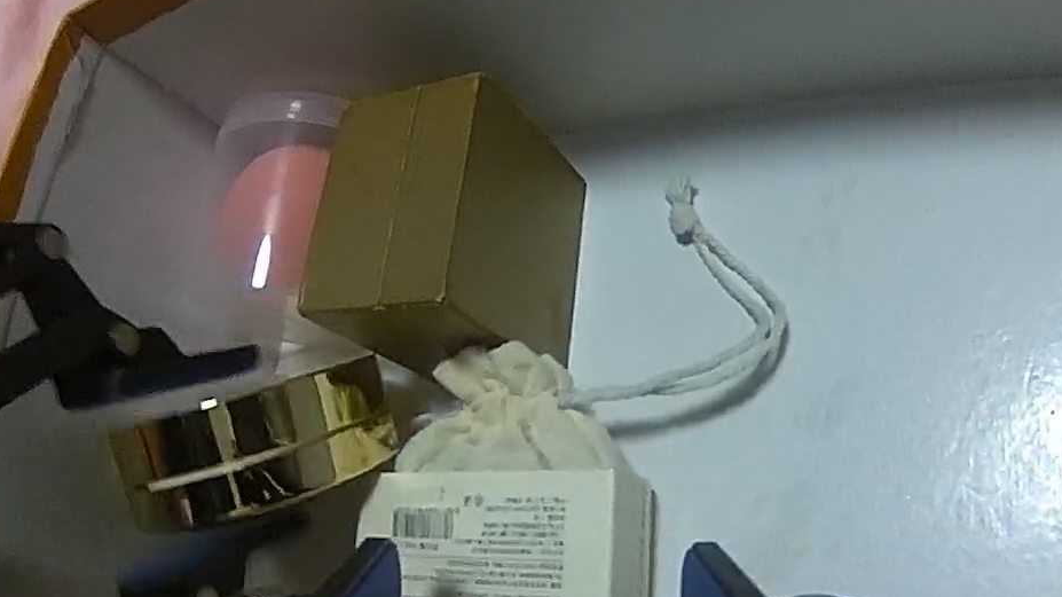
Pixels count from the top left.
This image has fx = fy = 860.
Input: What gripper opening do I need for the box at x=443, y=244? No need to be exact. Tell me briefly.
Output: 0.07 metres
Input: Need depth of the box at x=443, y=244 from the camera. No need to be exact. Tell me briefly.
Output: 0.18 metres or so.
